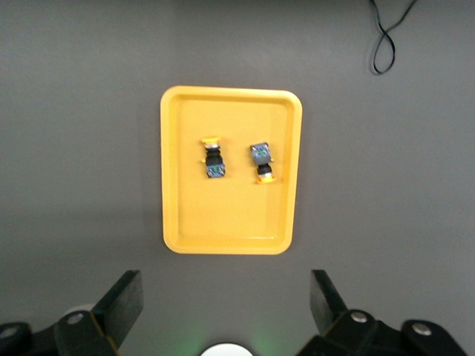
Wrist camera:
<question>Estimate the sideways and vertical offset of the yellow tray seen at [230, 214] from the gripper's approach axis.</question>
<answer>It's 4 millimetres left and 68 millimetres down.</answer>
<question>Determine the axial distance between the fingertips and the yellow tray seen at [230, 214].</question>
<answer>444 millimetres along the approach axis.</answer>
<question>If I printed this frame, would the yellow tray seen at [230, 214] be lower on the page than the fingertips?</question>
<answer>No.</answer>
